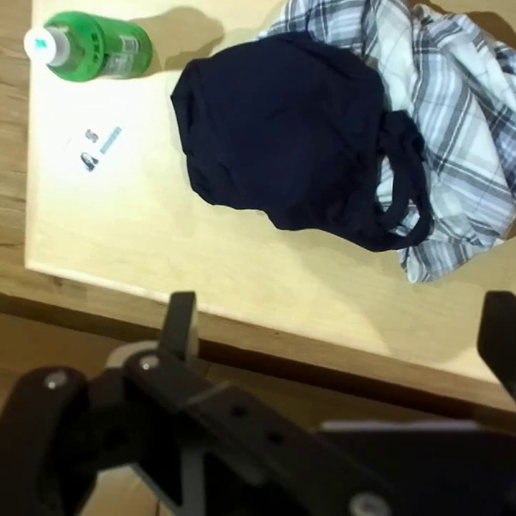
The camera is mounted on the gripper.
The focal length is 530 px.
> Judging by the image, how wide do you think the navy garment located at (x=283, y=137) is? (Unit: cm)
around 27.6 cm
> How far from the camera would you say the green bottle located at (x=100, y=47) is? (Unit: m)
around 0.513 m
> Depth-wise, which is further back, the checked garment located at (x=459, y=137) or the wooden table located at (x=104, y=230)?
the wooden table
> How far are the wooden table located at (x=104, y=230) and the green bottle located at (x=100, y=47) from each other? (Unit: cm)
around 29.4 cm
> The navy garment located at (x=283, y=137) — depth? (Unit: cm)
around 59.9 cm
